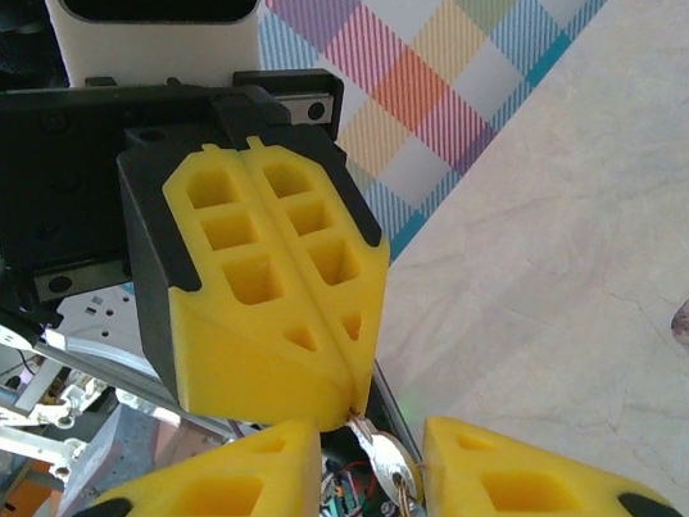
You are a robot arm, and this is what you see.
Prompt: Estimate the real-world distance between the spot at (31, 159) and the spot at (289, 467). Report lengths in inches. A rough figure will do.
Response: 4 in

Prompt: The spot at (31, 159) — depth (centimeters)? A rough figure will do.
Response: 11 cm

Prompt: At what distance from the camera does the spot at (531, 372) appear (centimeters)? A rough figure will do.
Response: 44 cm

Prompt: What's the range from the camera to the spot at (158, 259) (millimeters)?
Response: 95 mm

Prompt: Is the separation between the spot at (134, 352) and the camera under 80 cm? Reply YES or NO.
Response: YES

